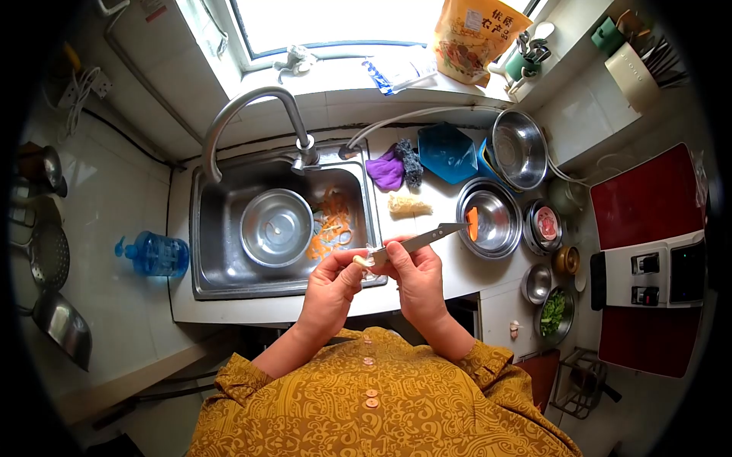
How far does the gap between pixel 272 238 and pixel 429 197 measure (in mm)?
522

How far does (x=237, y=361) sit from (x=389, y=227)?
1.611 feet

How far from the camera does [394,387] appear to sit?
21.2cm

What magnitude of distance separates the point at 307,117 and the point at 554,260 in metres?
0.98

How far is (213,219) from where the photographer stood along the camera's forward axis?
0.73 meters

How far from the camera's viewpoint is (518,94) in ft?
1.84

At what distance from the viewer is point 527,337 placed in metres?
0.61

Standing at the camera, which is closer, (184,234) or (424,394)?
(424,394)

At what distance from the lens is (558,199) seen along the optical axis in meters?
0.67

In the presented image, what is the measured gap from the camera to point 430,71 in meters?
0.50

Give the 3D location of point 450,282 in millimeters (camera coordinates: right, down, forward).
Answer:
(250, 158, 648)

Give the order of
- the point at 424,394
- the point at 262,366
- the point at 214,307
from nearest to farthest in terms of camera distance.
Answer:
1. the point at 424,394
2. the point at 262,366
3. the point at 214,307

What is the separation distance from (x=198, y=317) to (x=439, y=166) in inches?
34.10

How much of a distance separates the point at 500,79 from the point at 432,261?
28.62 inches

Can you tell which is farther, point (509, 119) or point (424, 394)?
point (509, 119)

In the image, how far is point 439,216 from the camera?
2.153 ft

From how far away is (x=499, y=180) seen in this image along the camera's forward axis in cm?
62.1

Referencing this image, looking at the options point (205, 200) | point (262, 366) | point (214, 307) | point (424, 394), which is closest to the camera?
point (424, 394)

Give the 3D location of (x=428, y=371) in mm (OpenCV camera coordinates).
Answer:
(77, 175, 240)

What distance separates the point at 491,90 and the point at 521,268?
58.3 centimetres

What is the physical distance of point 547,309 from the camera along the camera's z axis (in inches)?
23.33

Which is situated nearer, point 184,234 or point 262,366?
point 262,366

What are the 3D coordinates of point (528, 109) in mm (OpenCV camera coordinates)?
(546, -404, 571)
